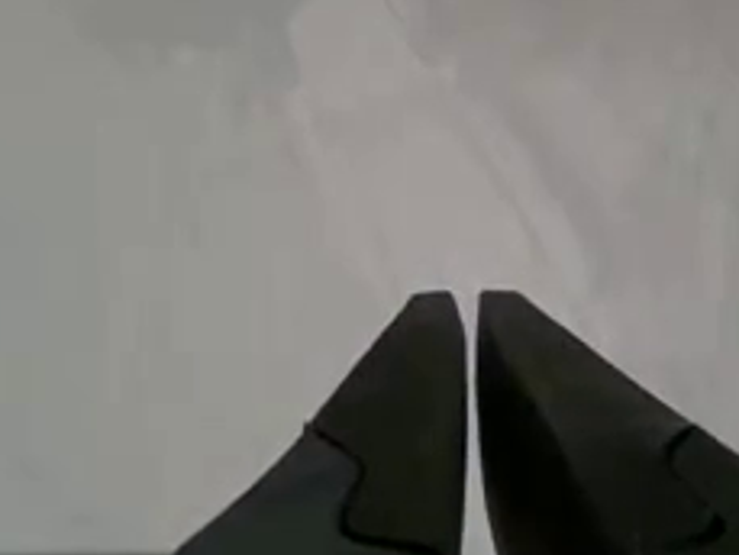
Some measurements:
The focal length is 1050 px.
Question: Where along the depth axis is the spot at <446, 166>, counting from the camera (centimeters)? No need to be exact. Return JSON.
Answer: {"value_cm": 22}

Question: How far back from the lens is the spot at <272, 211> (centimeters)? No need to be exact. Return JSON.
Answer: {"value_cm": 23}

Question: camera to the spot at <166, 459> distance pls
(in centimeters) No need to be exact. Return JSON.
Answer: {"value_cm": 19}

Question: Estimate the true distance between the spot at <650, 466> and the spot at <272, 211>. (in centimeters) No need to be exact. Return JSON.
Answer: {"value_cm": 16}

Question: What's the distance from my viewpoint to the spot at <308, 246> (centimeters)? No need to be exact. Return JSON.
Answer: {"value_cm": 22}

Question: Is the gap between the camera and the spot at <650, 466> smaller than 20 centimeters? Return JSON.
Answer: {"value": true}

